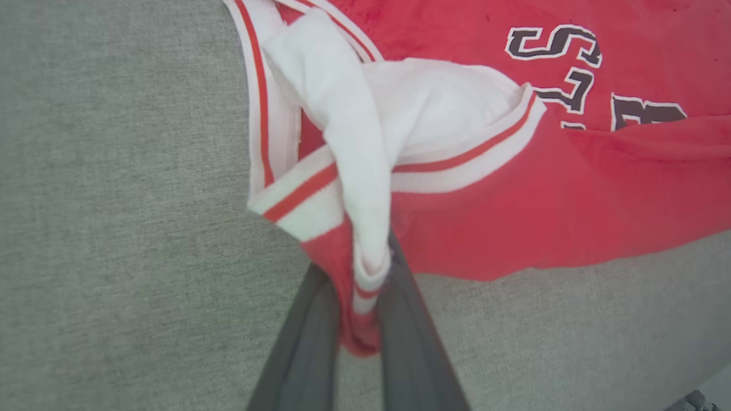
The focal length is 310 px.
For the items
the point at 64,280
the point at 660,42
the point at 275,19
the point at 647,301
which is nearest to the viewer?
the point at 64,280

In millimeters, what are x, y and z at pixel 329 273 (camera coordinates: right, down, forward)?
(-8, 16, 75)

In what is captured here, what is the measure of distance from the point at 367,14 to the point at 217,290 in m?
0.156

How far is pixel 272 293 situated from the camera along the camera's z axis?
0.446 feet

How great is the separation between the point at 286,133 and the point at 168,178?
0.177 ft

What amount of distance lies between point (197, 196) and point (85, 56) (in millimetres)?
85

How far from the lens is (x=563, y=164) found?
0.526 ft

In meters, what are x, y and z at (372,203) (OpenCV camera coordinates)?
(0.002, -0.001, 0.068)

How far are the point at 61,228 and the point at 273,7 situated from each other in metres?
0.138

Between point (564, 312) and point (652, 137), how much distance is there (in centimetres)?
12.7

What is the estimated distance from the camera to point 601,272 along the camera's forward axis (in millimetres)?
179

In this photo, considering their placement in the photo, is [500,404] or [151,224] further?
[500,404]

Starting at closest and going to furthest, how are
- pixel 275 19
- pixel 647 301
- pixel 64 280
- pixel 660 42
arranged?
pixel 64 280
pixel 275 19
pixel 647 301
pixel 660 42

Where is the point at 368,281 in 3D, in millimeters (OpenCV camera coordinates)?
(1, 17, 72)

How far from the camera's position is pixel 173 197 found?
0.134 m

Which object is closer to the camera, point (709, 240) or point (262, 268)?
point (262, 268)

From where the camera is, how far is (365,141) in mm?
74

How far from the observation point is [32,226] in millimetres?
122

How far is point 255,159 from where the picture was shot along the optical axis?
14.2 cm

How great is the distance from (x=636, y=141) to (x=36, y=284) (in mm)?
310

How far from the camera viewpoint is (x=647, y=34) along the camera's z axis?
20.9cm

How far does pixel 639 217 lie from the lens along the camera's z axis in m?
0.176

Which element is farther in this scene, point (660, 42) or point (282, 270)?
point (660, 42)
